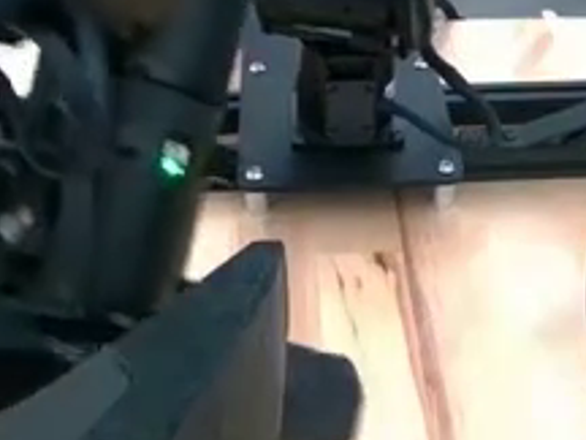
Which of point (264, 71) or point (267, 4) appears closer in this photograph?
point (267, 4)

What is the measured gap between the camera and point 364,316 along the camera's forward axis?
44.0cm

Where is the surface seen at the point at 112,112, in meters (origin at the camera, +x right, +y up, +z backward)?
(-0.043, 0.026, -0.213)

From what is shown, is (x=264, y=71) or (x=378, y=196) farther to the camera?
(x=264, y=71)

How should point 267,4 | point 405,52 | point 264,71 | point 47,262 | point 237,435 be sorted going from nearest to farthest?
point 237,435, point 47,262, point 267,4, point 405,52, point 264,71

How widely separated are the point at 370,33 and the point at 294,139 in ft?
0.294

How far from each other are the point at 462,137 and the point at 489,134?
0.016 meters

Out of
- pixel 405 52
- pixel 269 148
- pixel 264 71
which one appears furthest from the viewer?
pixel 264 71

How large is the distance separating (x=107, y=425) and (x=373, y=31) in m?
0.386

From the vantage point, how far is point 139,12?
0.678 ft

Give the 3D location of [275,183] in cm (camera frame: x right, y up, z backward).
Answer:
(-0.8, 2.1, -48.1)

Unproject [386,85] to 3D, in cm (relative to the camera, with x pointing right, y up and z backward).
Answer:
(5.3, 7.5, -48.2)

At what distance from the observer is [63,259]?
0.706 ft

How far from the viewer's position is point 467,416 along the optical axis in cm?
39.4

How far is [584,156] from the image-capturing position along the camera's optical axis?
19.72 inches

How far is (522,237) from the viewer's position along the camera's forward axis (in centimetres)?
47.5

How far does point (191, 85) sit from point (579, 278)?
293 millimetres

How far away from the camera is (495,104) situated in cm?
53.8

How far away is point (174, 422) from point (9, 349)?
17.0cm

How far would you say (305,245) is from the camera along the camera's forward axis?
477mm

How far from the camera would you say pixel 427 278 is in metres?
0.457
